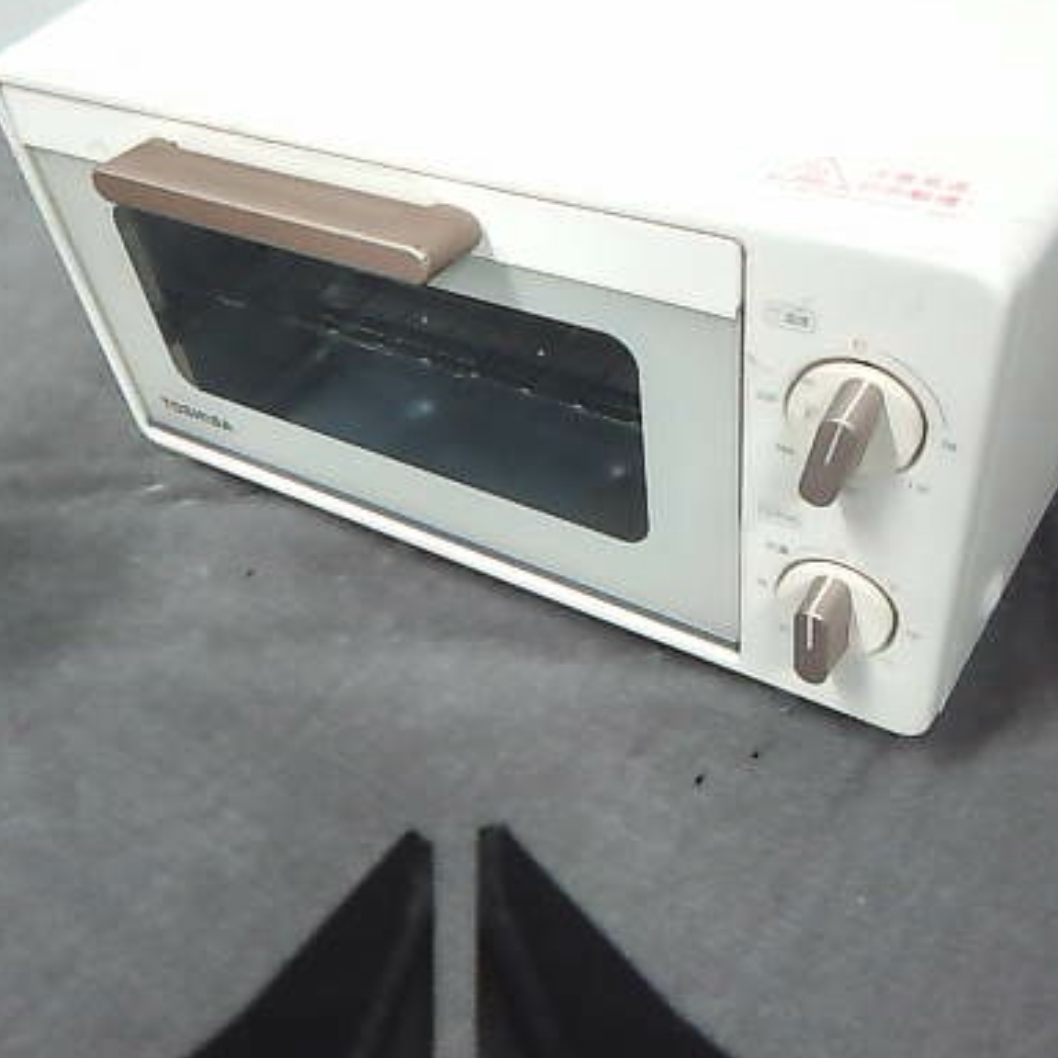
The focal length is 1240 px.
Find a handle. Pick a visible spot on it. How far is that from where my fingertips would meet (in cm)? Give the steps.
Where the fingertips would meet: pixel (459, 870), depth ≈ 12.3 cm
Handle: pixel (351, 230), depth ≈ 35.5 cm
Forward = object depth - fingertip depth = 35.5 - 12.3 = 23.2 cm
Right of the fingertips ≈ -2.9 cm
Down from the fingertips ≈ -12.8 cm
Distance = √(forward² + right² + down²) = √(23.2² + (-2.9)² + (-12.8)²) = 26.7 cm
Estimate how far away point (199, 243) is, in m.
0.522
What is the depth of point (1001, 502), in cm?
35.8
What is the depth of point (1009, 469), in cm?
34.8
